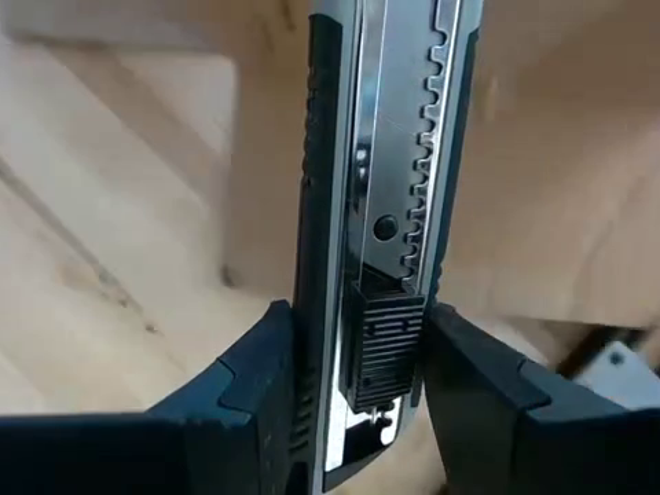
Question: Figure out whether the spot at (657, 274) or the utility knife @ (381, 206) is nearer the camera.
Answer: the utility knife @ (381, 206)

Question: From where this photo was taken, how far away is the spot at (613, 131), in centimetres? Spell it out.
Answer: thirty-one centimetres

Question: Say the depth of the spot at (87, 33). Give it in centimetres. Spell it out.
Answer: thirty centimetres

Question: how far apart the spot at (173, 70) and the utility knife @ (381, 206)
Give it in centimetres. Spell it out.
Answer: twenty-seven centimetres

